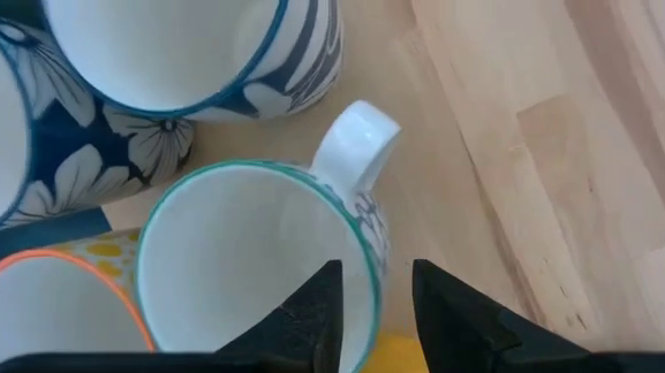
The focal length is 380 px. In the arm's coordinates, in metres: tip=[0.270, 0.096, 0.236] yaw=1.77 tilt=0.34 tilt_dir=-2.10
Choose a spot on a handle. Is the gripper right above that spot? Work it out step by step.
Handle: pixel (350, 159)
Spot straight below the gripper: (426, 194)
Error right in the picture ≈ -0.012 m
Error up in the picture ≈ 0.033 m
Picture right, in the arm's axes = (cos(yaw), sin(yaw)) = (cos(1.77), sin(1.77)) = (-0.198, 0.980)
Picture up, in the arm's axes = (-sin(yaw), cos(yaw)) = (-0.980, -0.198)
Move = error right · picture right + error up · picture up = -0.012 · (-0.198, 0.980) + 0.033 · (-0.980, -0.198) = (-0.030, -0.018) m
New position = tip + move = (0.270, 0.096) + (-0.030, -0.018) = (0.240, 0.078) m
Length of the move = √((-0.030)² + (-0.018)²) = 0.035 m
Lined up (within 0.02 m)? 0.035 ≥ 0.02, so no
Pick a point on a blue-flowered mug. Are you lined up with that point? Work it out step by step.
Blue-flowered mug: pixel (74, 154)
Spot straight below the gripper: (426, 194)
Error right in the picture ≈ -0.124 m
Error up in the picture ≈ 0.034 m
Picture right, in the arm's axes = (cos(yaw), sin(yaw)) = (cos(1.77), sin(1.77)) = (-0.198, 0.980)
Picture up, in the arm's axes = (-sin(yaw), cos(yaw)) = (-0.980, -0.198)
Move = error right · picture right + error up · picture up = -0.124 · (-0.198, 0.980) + 0.034 · (-0.980, -0.198) = (-0.009, -0.128) m
New position = tip + move = (0.270, 0.096) + (-0.009, -0.128) = (0.261, -0.032) m
Length of the move = √((-0.009)² + (-0.128)²) = 0.128 m
Lined up (within 0.02 m)? 0.128 ≥ 0.02, so no
